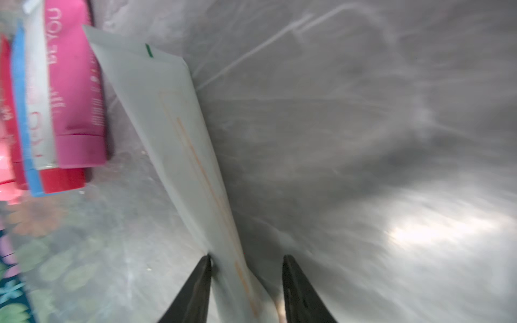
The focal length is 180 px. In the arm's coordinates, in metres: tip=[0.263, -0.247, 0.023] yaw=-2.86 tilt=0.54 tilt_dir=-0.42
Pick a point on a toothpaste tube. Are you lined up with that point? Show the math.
Toothpaste tube: at (76, 92)
Spot straight below the gripper: (261, 248)
Error right in the image ≈ -0.139 m
Error up in the image ≈ 0.093 m
Image right, in the arm's axes = (cos(yaw), sin(yaw)) = (cos(-2.86), sin(-2.86)) = (-0.961, -0.278)
Image up, in the arm's axes = (-sin(yaw), cos(yaw)) = (0.278, -0.961)
Move = error right × image right + error up × image up = -0.139 × (-0.961, -0.278) + 0.093 × (0.278, -0.961) = (0.159, -0.051) m
New position = tip + move = (0.263, -0.247) + (0.159, -0.051) = (0.422, -0.298) m
Distance to move = √(0.159² + (-0.051)²) = 0.167 m
Lined up (within 0.02 m)? 0.167 ≥ 0.02, so no
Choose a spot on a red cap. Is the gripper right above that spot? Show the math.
Red cap: at (60, 179)
Spot straight below the gripper: (261, 248)
Error right in the image ≈ -0.167 m
Error up in the image ≈ 0.030 m
Image right, in the arm's axes = (cos(yaw), sin(yaw)) = (cos(-2.86), sin(-2.86)) = (-0.961, -0.278)
Image up, in the arm's axes = (-sin(yaw), cos(yaw)) = (0.278, -0.961)
Move = error right × image right + error up × image up = -0.167 × (-0.961, -0.278) + 0.030 × (0.278, -0.961) = (0.169, 0.018) m
New position = tip + move = (0.263, -0.247) + (0.169, 0.018) = (0.432, -0.229) m
Distance to move = √(0.169² + 0.018²) = 0.170 m
Lined up (within 0.02 m)? 0.170 ≥ 0.02, so no
